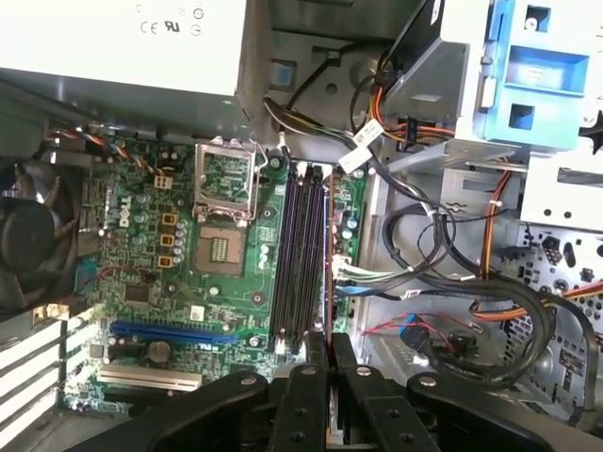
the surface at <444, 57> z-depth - 19.2 cm
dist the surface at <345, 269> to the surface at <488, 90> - 16.7 cm
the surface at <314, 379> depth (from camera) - 10.9 cm
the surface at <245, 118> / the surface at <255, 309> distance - 17.1 cm
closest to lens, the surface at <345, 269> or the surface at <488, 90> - the surface at <488, 90>
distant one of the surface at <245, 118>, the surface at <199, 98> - the surface at <245, 118>
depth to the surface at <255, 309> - 32.6 cm
